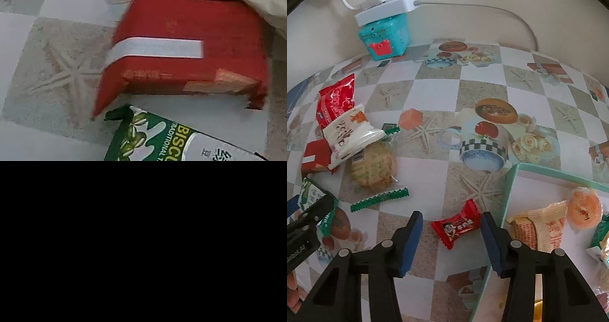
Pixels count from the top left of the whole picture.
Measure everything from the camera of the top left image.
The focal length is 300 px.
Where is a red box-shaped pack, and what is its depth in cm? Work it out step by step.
Location: (184, 52)
Edges: (106, 56), (265, 49)
Size in pixels = √((265 - 106)² + (56 - 49)²) = 159 px
Real size ≈ 6.9 cm
Distance from the camera = focal length × real size / size in pixels = 300 × 6.9 / 159 = 13.0 cm
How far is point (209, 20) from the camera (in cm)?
12.8
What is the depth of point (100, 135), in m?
0.135
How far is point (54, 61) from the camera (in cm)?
14.6
